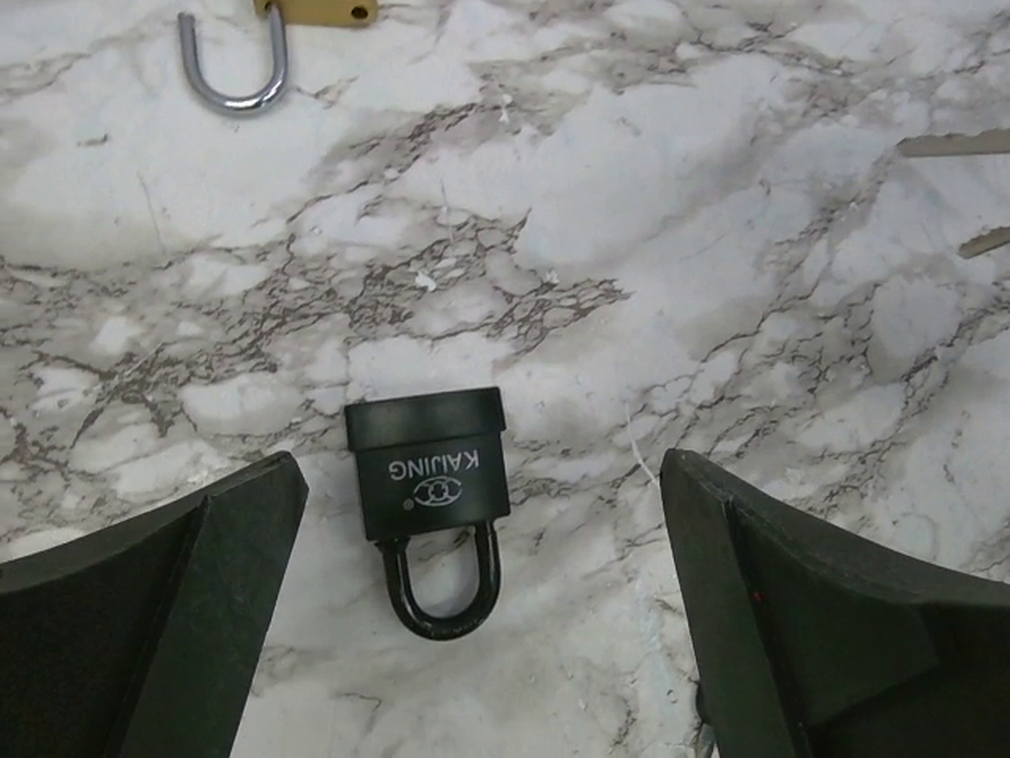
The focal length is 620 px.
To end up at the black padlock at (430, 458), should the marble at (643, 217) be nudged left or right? left
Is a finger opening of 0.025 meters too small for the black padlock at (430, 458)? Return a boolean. true
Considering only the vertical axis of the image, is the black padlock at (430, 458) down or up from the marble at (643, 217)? down
